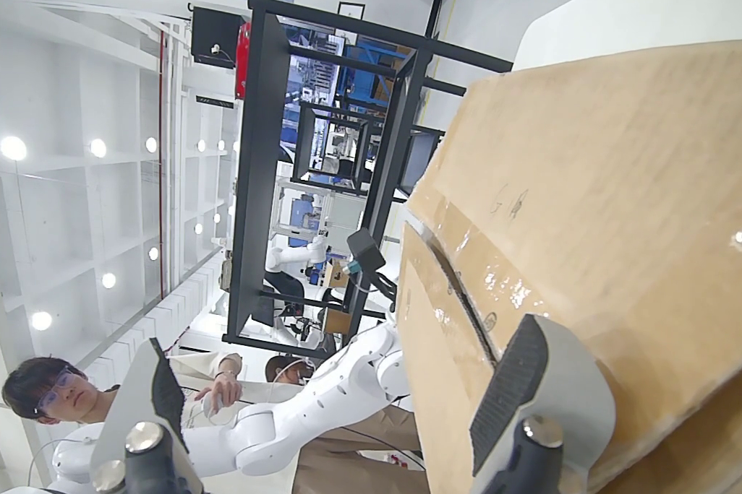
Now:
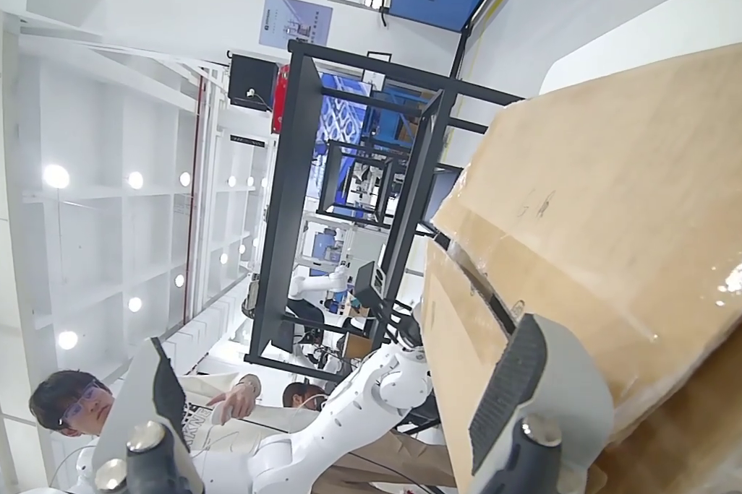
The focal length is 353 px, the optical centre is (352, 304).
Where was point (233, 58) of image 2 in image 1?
[194, 11]
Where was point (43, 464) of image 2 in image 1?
[29, 448]
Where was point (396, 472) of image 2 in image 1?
[379, 440]
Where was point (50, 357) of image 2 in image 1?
[25, 339]
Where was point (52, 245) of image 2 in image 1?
[15, 223]
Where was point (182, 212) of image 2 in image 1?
[151, 181]
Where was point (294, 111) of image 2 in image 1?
[258, 75]
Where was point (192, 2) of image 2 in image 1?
out of view
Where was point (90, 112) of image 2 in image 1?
[42, 76]
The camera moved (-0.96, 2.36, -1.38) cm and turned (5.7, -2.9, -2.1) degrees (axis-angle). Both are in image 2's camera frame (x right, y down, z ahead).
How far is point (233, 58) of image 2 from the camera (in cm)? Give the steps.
In image 1: (194, 11)
Lens distortion: too large to triangulate
Estimated depth ≈ 329.2 cm
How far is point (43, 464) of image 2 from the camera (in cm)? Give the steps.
In image 1: (29, 448)
Lens distortion: too large to triangulate
Estimated depth ≈ 369.4 cm
